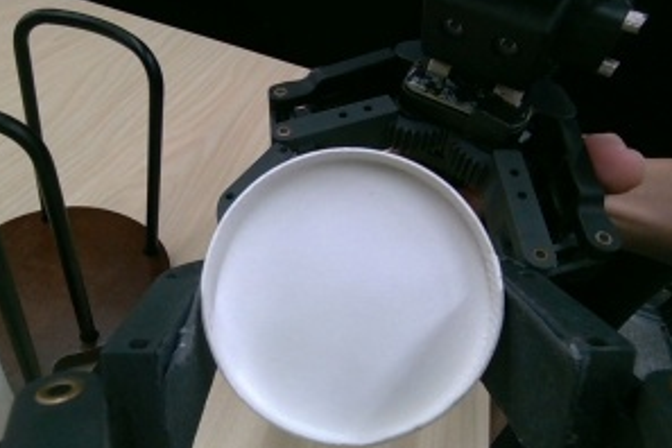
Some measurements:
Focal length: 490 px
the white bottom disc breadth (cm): 5.1
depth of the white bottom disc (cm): 8.7
